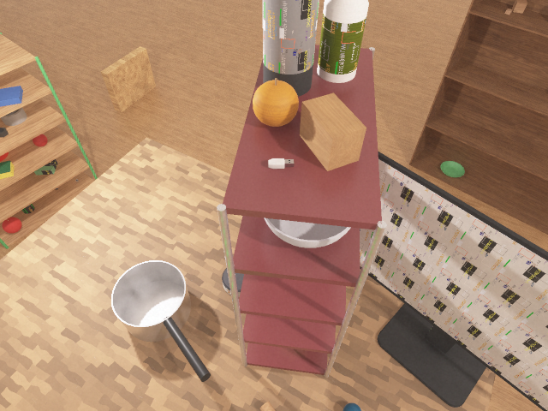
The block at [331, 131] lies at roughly 0.465 m from the camera.
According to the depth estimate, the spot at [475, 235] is 0.641 m from the camera.
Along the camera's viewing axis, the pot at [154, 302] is 0.992 m out.
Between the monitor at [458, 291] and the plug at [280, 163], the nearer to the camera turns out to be the plug.
